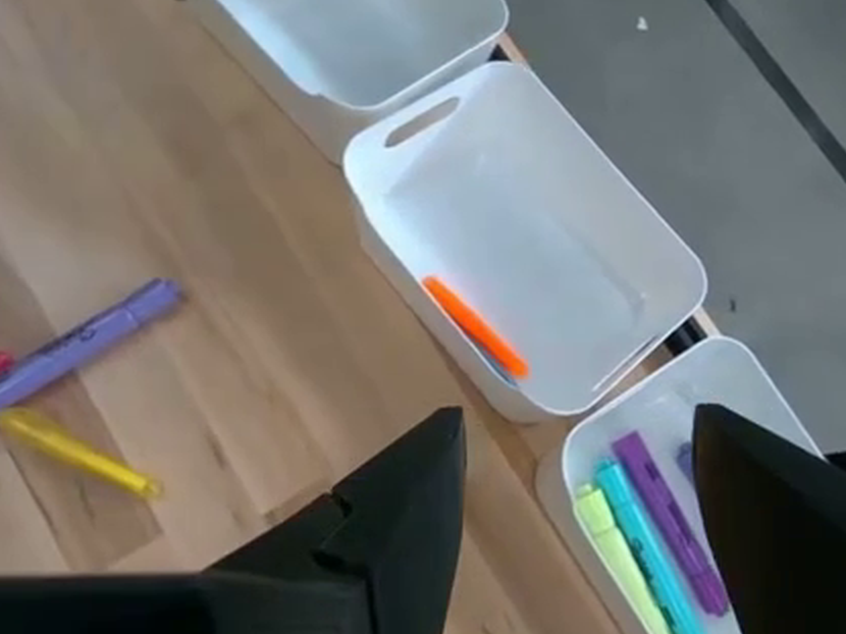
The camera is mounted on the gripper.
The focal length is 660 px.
**Question:** From the wrist camera's view, if the gripper slides left, is it moving toward or away from the yellow marker located at (x=25, y=423)?
(a) toward (b) away from
**Answer:** a

**Question:** Turning the camera which way, right or left, would fail to move the yellow marker located at (x=25, y=423) toward the centre of the frame?
(a) left (b) right
**Answer:** b

